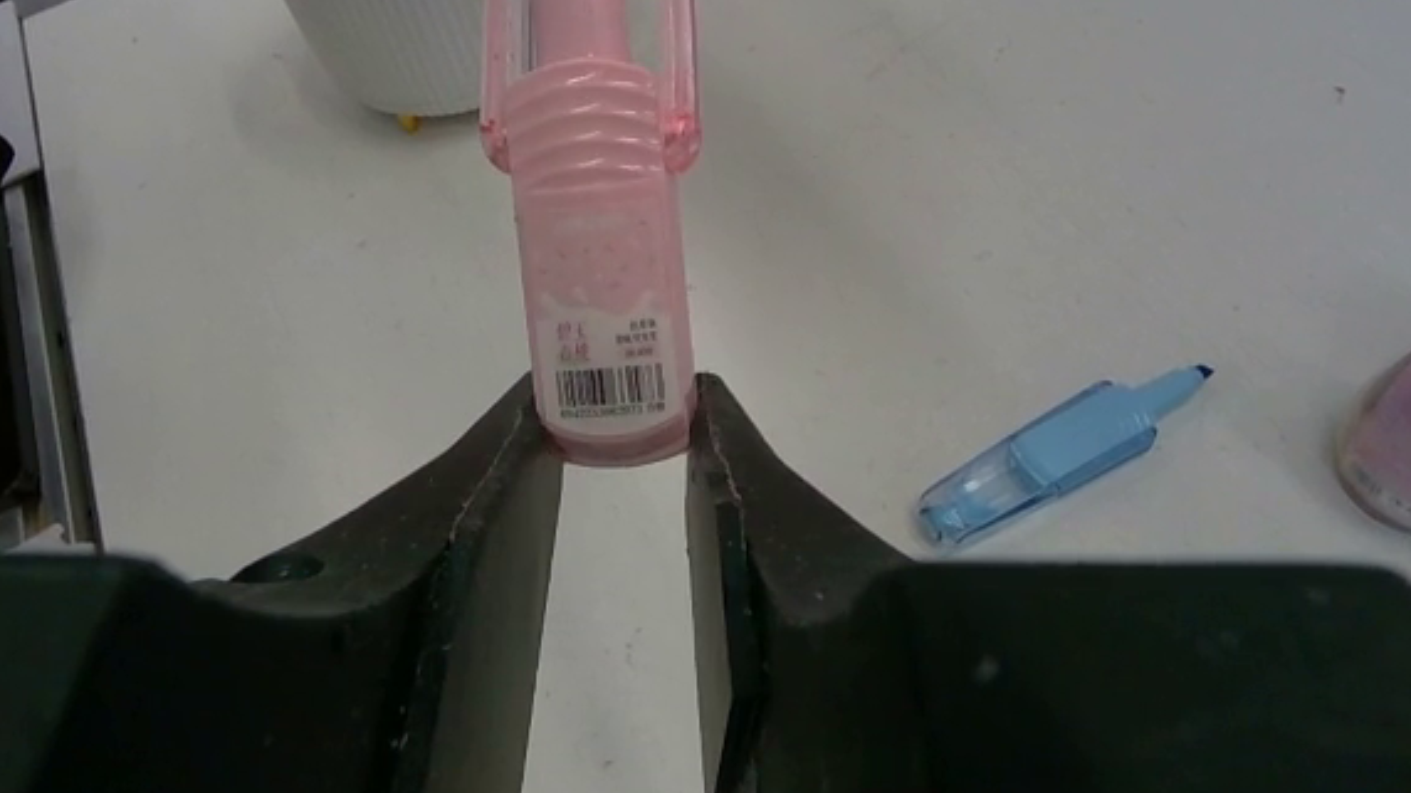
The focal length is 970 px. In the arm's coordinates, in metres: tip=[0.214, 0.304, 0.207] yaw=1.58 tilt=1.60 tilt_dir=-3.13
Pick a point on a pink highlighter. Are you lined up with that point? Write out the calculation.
Pink highlighter: pixel (591, 132)
Spot straight below the gripper: (624, 396)
Error right in the image ~ 0.004 m
Error up in the image ~ 0.005 m
Image right, in the arm's axes = (cos(yaw), sin(yaw)) = (cos(1.58), sin(1.58)) = (-0.009, 1.000)
Image up, in the arm's axes = (-sin(yaw), cos(yaw)) = (-1.000, -0.009)
Move = error right * image right + error up * image up = 0.004 * (-0.009, 1.000) + 0.005 * (-1.000, -0.009) = (-0.005, 0.004) m
New position = tip + move = (0.214, 0.304) + (-0.005, 0.004) = (0.209, 0.308) m
Distance to move = sqrt((-0.005)**2 + 0.004**2) = 0.006 m
Lined up (within 0.02 m)? 0.006 < 0.02, so yes
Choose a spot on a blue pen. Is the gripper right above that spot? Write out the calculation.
Blue pen: pixel (1105, 423)
Spot straight below the gripper: (624, 396)
Error right in the image ~ 0.129 m
Error up in the image ~ 0.093 m (measured parallel to the ground, though from here the point appears below the landing spot)
Image right, in the arm's axes = (cos(yaw), sin(yaw)) = (cos(1.58), sin(1.58)) = (-0.009, 1.000)
Image up, in the arm's axes = (-sin(yaw), cos(yaw)) = (-1.000, -0.009)
Move = error right * image right + error up * image up = 0.129 * (-0.009, 1.000) + 0.093 * (-1.000, -0.009) = (-0.094, 0.128) m
New position = tip + move = (0.214, 0.304) + (-0.094, 0.128) = (0.120, 0.432) m
Distance to move = sqrt((-0.094)**2 + 0.128**2) = 0.159 m
Lined up (within 0.02 m)? 0.159 >= 0.02, so no
